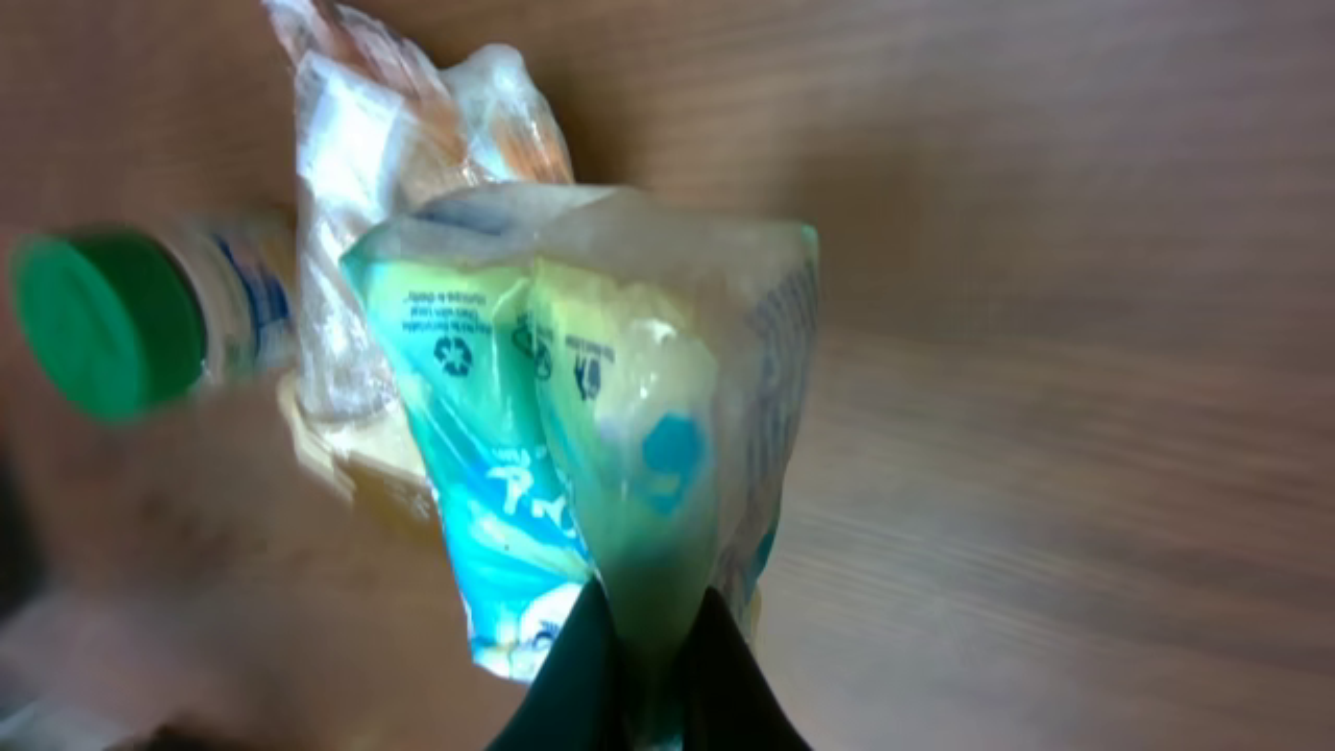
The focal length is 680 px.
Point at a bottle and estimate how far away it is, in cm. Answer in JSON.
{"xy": [155, 311], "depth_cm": 22.4}
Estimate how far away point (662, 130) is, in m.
0.213
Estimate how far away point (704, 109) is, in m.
0.206
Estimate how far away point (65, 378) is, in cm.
24.0
